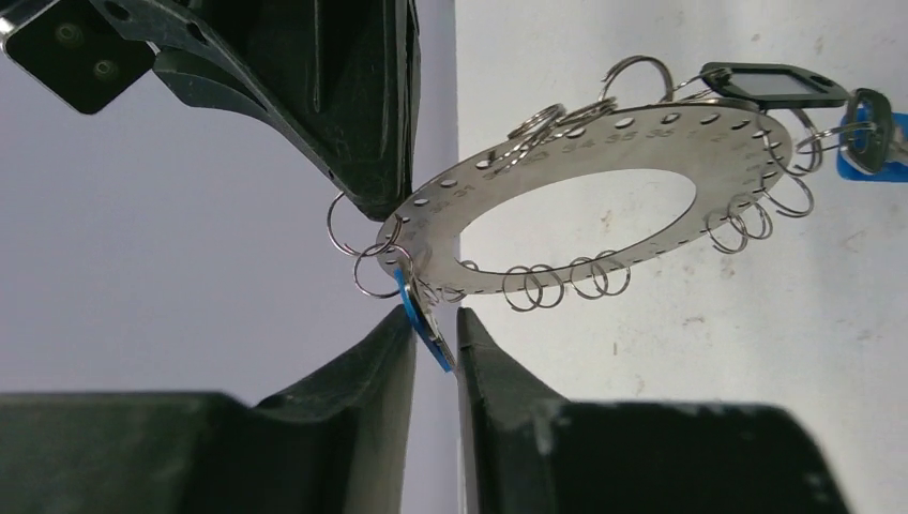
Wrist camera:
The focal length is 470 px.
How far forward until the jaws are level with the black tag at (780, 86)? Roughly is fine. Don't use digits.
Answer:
Thirty-two millimetres
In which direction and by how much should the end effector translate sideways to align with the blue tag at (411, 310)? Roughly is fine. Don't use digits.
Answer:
Five millimetres to the left
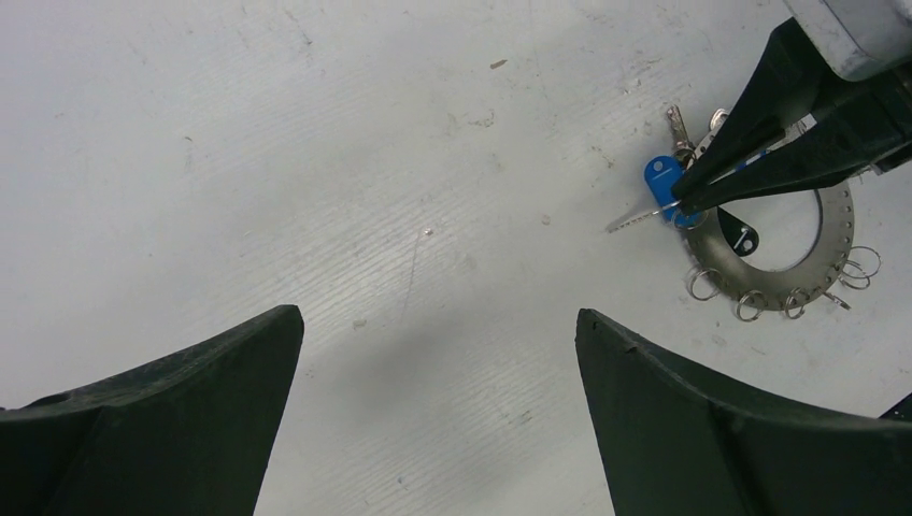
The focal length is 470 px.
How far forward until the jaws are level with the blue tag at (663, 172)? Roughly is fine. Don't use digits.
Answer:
One hundred fifty-seven millimetres
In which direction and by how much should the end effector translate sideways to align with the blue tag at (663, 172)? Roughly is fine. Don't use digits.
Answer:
One hundred forty millimetres to the right
